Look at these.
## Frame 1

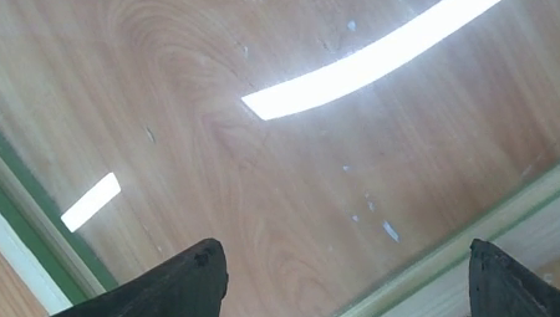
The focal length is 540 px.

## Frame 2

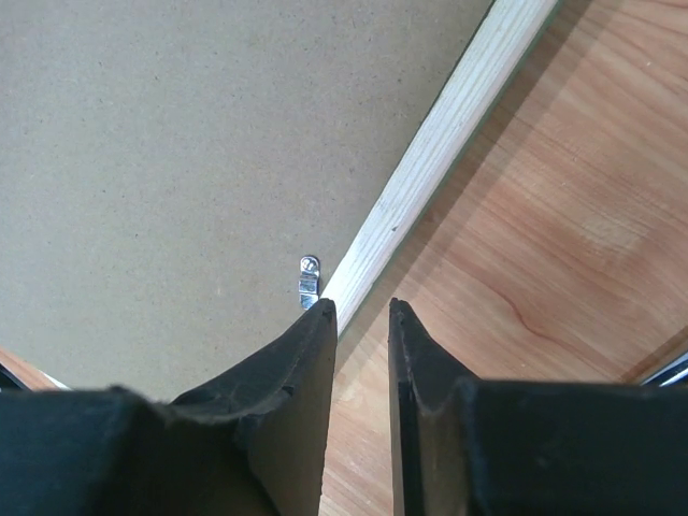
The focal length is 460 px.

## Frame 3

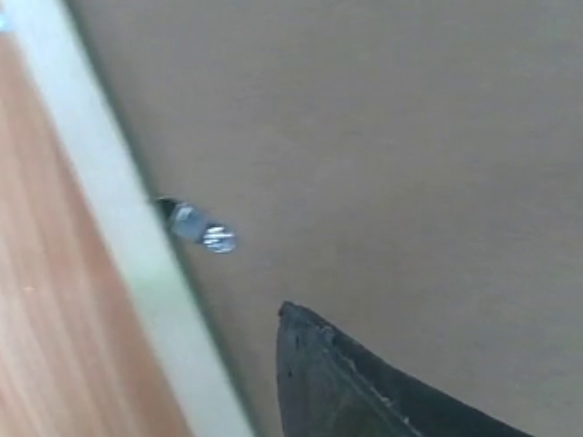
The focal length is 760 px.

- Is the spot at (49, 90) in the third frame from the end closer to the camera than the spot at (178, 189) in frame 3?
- No
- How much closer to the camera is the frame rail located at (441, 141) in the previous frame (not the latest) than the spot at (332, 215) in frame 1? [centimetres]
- 3.5 centimeters
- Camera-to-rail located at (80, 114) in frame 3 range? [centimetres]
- Approx. 19.2 centimeters
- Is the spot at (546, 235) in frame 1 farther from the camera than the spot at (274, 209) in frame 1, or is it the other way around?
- The spot at (274, 209) in frame 1
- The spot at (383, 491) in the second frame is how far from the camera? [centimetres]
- Approx. 22.9 centimeters
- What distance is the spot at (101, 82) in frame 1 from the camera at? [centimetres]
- Approx. 22.6 centimeters
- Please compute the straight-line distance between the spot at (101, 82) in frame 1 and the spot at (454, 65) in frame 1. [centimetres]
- Approx. 13.9 centimeters
